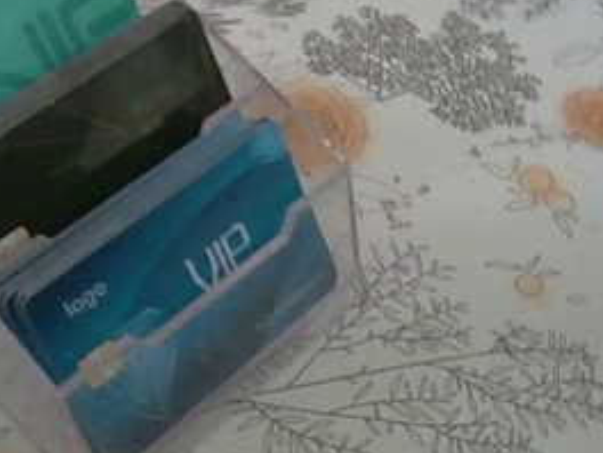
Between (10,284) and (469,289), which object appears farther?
(469,289)

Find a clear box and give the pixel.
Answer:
[314,179]

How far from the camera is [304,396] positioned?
0.26 m

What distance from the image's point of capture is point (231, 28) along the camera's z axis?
338mm

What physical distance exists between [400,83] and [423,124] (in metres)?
0.02

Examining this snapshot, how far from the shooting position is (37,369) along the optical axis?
0.20 m

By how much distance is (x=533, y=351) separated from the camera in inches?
10.98

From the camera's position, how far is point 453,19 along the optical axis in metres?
0.36

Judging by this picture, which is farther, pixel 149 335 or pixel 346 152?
pixel 346 152

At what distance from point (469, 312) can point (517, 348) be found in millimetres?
17

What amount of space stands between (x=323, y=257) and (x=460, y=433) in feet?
0.20

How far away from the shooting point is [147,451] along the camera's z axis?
0.23 meters

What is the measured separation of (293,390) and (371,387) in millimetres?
22

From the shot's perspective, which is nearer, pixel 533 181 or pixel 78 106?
pixel 78 106

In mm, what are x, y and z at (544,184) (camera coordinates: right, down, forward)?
(80, -14, 317)

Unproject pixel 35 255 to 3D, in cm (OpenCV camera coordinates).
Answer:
(-6.4, 0.7, 20.9)

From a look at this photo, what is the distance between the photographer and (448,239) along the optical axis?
29.8cm

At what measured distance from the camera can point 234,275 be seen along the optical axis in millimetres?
229
